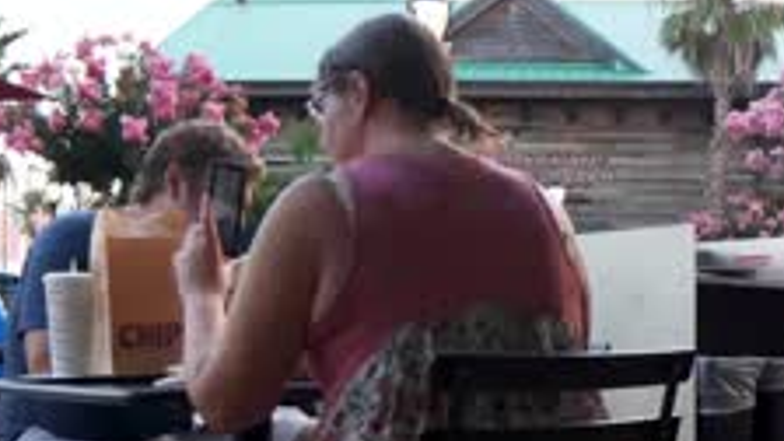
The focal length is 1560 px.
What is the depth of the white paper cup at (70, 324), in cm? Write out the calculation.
Edges: (69, 272), (73, 377)
Physical span: about 21.1 cm
Apparent span = sqrt((73 - 69)^2 + (377 - 272)^2) = 105 px
Distance = focal length * physical span / apparent span = 1560 * 21.1 / 105 = 313.5 cm
